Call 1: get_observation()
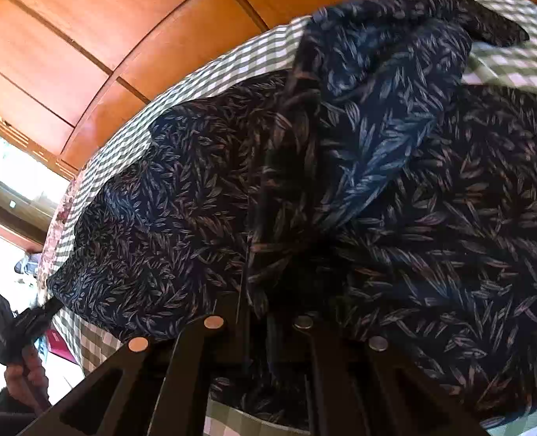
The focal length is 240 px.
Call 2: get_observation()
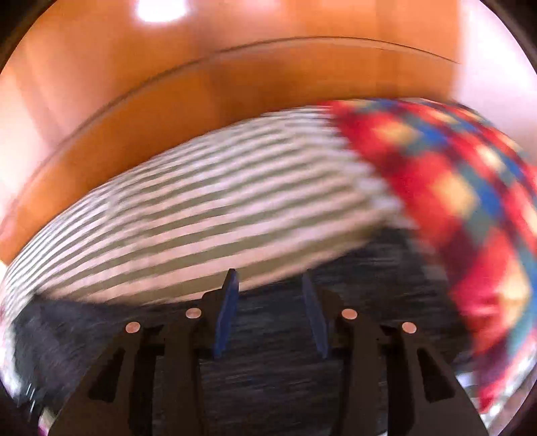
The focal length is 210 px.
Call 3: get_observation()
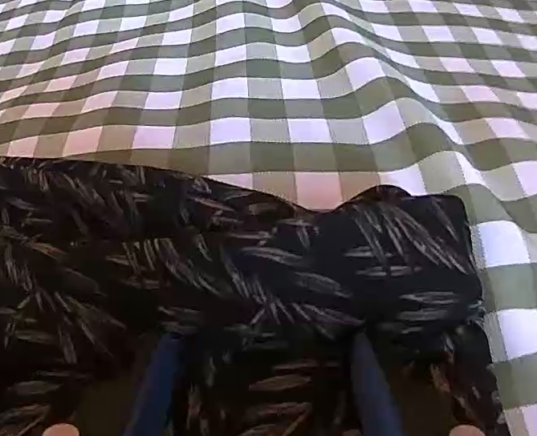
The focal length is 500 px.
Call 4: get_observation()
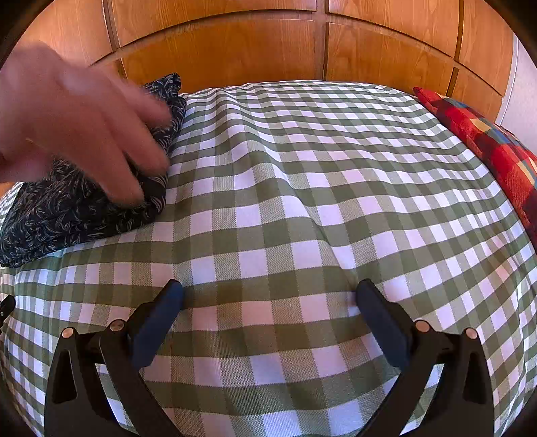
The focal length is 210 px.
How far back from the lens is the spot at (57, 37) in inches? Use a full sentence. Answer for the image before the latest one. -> Relative to the camera, the spot at (57, 37) sits at a depth of 10.2 inches.
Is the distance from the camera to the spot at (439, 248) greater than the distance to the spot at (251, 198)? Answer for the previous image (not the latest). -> No.
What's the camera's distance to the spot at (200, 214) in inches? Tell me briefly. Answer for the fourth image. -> The spot at (200, 214) sits 5.0 inches from the camera.
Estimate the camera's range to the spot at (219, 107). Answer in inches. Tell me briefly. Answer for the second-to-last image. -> The camera depth at the spot at (219, 107) is 7.6 inches.
